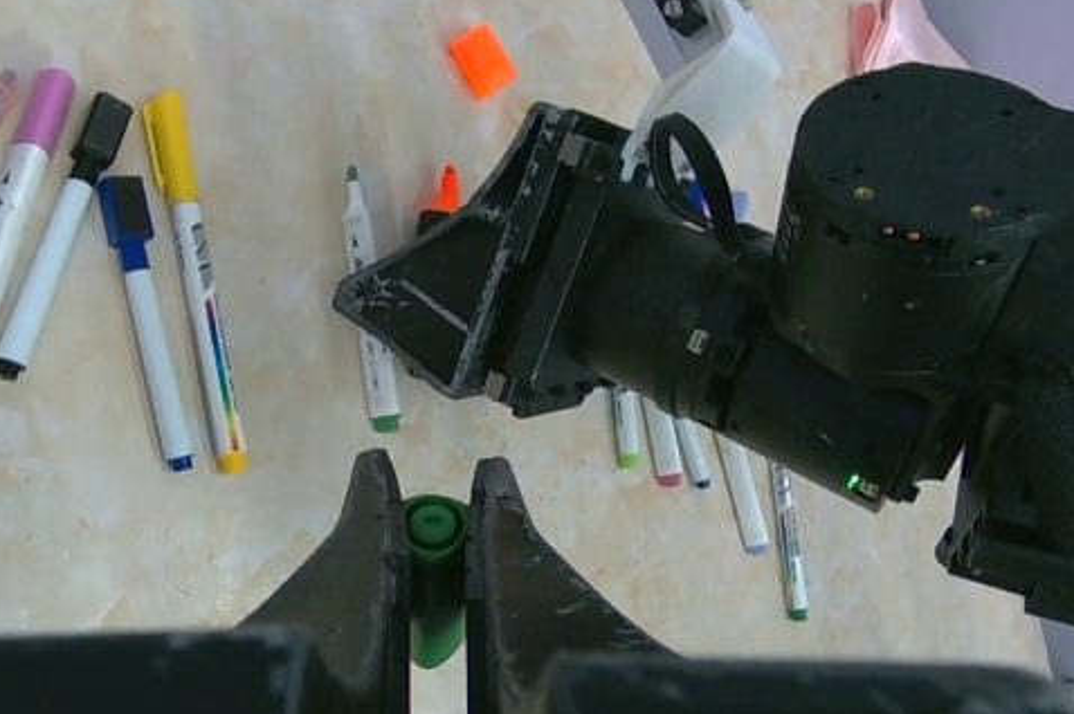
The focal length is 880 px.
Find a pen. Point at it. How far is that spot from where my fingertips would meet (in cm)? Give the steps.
Where the fingertips would meet: at (448, 480), depth ≈ 14.9 cm
Pen: at (169, 142), depth ≈ 31.6 cm
Forward = object depth − fingertip depth = 31.6 − 14.9 = 16.7 cm
Right of the fingertips ≈ -10.0 cm
Down from the fingertips ≈ -10.1 cm
Straight-line distance = √(forward² + right² + down²) = √(16.7² + (-10.0)² + (-10.1)²) = 21.9 cm
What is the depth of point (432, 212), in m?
0.38
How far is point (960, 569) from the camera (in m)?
0.23
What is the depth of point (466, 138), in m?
0.42
